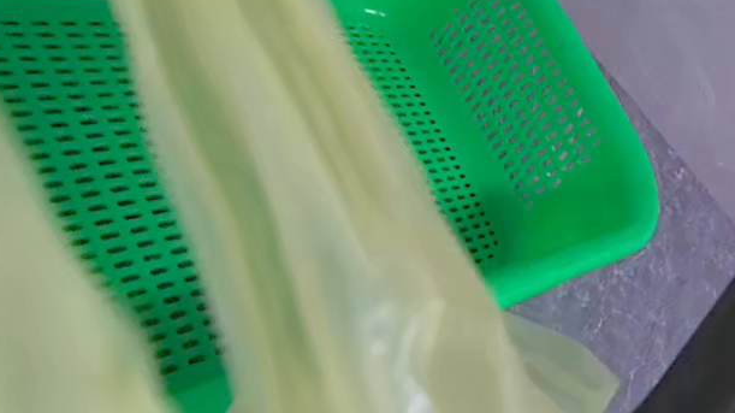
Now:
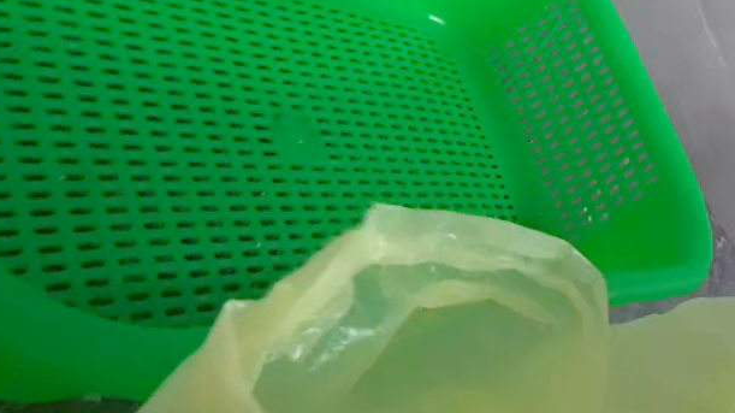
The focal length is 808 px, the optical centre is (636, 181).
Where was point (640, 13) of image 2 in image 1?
out of view
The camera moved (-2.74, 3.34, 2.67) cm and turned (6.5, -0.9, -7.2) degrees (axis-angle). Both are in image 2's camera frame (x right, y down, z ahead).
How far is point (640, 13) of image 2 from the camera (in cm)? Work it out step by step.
Match in image 1: out of view, so can't triangulate
Depth by eye: about 77.2 cm
